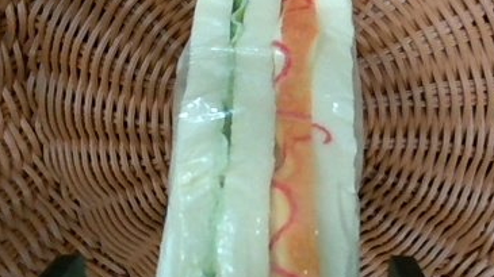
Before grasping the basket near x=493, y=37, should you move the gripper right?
Yes.
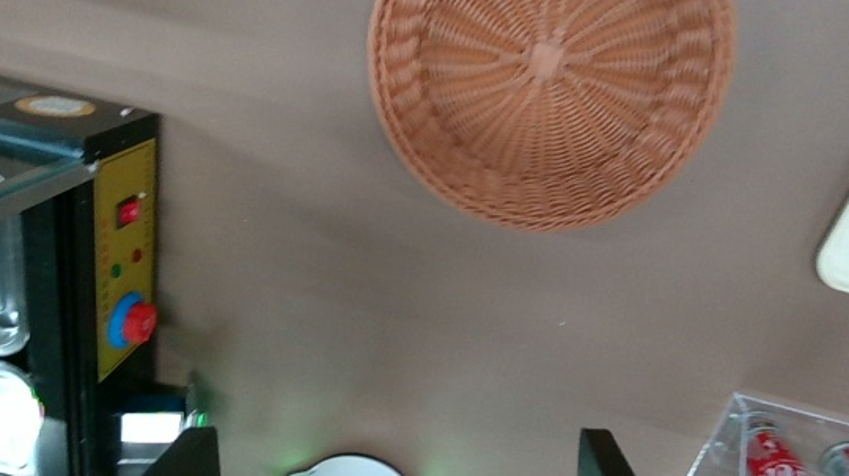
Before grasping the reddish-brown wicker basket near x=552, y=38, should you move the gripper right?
Yes.
